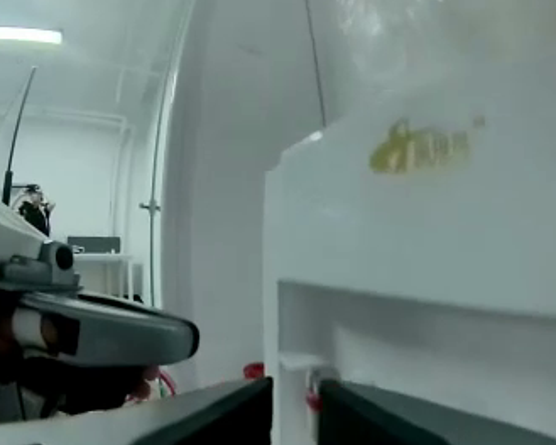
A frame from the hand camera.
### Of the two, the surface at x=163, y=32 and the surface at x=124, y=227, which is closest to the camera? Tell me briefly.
The surface at x=163, y=32, I think.

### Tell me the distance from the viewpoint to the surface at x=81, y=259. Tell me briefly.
The surface at x=81, y=259 sits about 322 cm away.

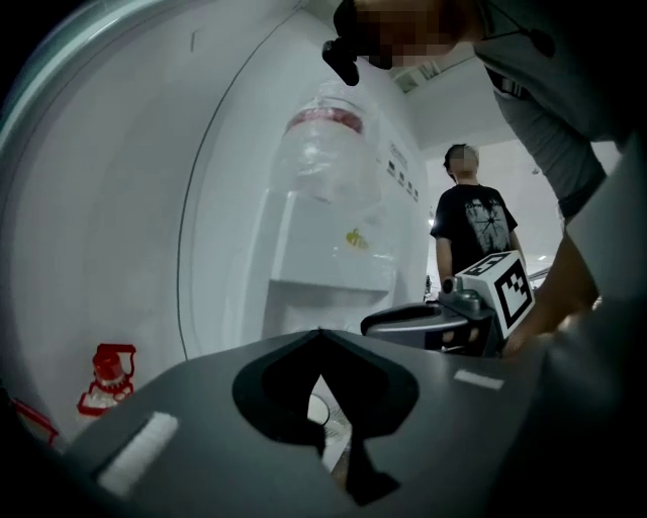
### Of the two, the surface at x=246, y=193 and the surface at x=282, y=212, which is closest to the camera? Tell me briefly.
The surface at x=282, y=212, I think.

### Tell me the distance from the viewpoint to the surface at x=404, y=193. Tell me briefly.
The surface at x=404, y=193 sits about 96 cm away.

